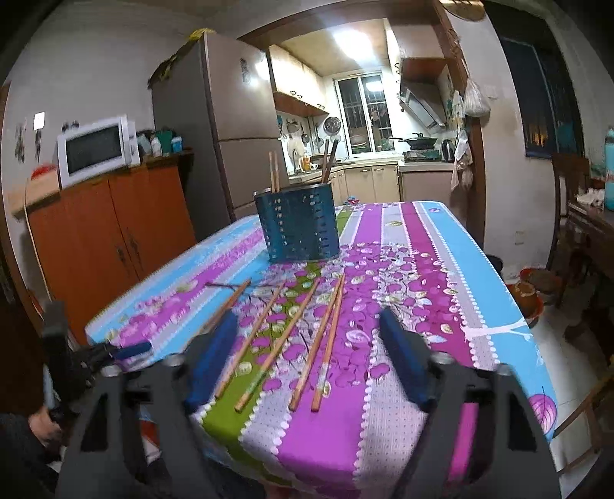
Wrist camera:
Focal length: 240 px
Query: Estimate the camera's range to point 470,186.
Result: 1.23 metres
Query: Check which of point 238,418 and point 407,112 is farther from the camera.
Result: point 407,112
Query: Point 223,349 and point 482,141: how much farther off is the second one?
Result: 0.93 metres
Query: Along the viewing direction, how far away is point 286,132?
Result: 2.74 metres
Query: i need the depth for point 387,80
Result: 2.72 metres
